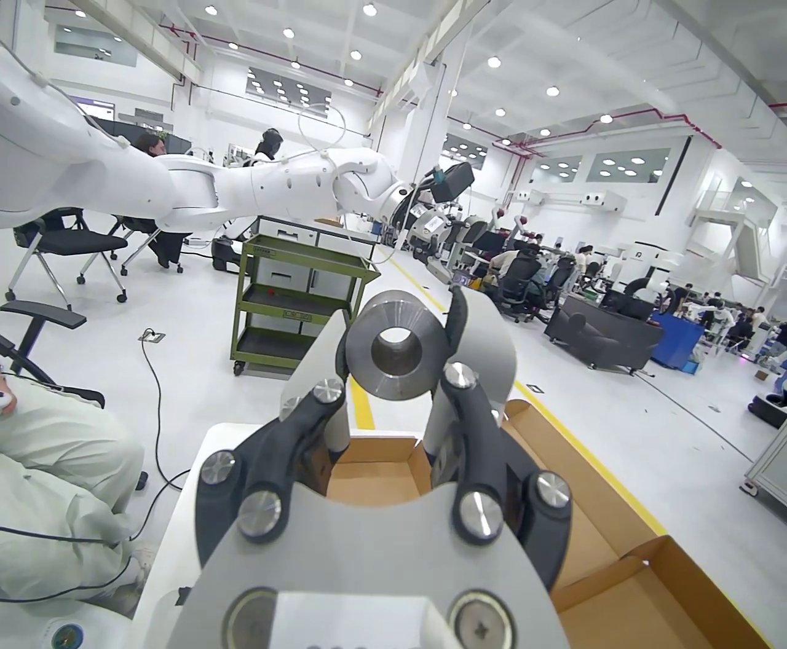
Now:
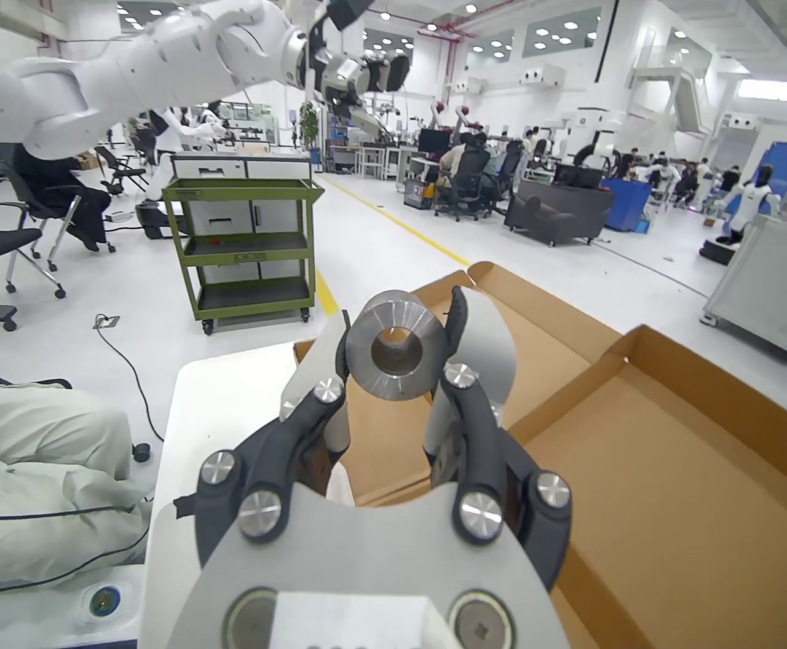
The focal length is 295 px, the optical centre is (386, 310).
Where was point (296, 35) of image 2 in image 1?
[398, 191]
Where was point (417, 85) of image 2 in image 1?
[482, 186]
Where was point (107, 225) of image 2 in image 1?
[183, 247]
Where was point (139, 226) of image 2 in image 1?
[209, 256]
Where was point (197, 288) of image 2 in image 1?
[241, 329]
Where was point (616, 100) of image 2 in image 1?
[675, 235]
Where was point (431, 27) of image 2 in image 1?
[506, 142]
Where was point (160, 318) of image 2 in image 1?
[200, 346]
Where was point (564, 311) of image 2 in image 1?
[593, 482]
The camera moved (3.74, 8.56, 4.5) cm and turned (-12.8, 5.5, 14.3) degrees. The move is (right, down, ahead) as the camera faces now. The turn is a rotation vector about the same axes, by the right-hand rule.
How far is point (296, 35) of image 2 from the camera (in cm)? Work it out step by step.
Match in image 1: (398, 191)
Lens distortion: too large to triangulate
Estimated depth ≈ 39.6 cm
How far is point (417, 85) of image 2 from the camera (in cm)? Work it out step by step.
Match in image 1: (482, 186)
Lens distortion: too large to triangulate
Estimated depth ≈ 566.0 cm
